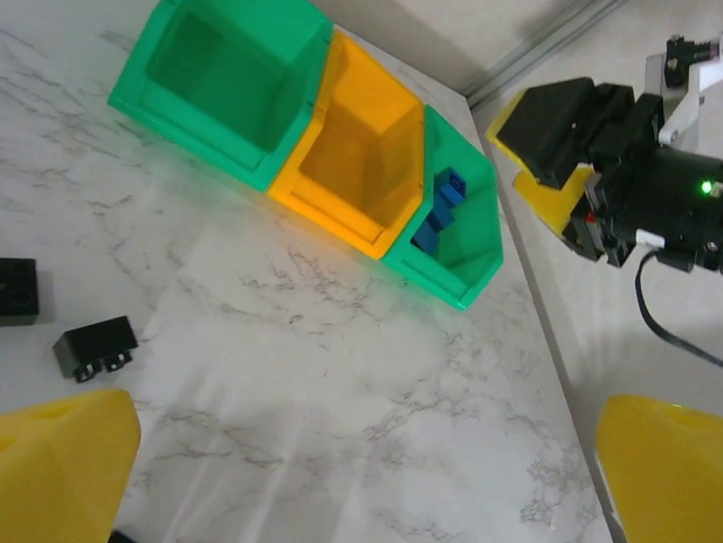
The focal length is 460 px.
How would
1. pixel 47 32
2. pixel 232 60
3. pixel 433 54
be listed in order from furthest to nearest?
pixel 433 54
pixel 232 60
pixel 47 32

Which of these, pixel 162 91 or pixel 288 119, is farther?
pixel 288 119

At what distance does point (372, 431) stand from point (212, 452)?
13.8 cm

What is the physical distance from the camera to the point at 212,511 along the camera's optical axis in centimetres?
27.1

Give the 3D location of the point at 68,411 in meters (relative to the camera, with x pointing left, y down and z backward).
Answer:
(0.051, 0.024, -0.079)

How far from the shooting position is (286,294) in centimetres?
36.8

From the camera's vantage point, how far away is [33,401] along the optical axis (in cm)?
23.4

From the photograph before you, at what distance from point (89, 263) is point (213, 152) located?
114 mm

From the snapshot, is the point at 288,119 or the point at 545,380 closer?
the point at 288,119

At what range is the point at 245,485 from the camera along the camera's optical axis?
28.9 centimetres

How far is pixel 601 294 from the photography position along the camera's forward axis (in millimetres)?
637

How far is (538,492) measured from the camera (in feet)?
1.629

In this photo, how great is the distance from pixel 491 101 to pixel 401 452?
636 mm

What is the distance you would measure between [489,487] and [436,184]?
326mm

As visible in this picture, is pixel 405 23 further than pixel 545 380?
Yes

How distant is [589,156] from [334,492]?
10.98 inches

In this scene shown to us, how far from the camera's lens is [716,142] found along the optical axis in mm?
547

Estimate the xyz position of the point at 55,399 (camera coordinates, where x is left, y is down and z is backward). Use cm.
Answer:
(16.5, 6.9, -24.5)

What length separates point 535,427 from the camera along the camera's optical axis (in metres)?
0.539

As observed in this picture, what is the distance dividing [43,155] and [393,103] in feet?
1.043

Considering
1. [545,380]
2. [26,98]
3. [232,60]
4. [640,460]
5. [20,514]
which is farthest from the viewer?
[545,380]

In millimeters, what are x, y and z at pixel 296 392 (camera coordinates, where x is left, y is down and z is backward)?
(48, 90, -341)

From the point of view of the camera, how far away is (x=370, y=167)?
0.492 meters
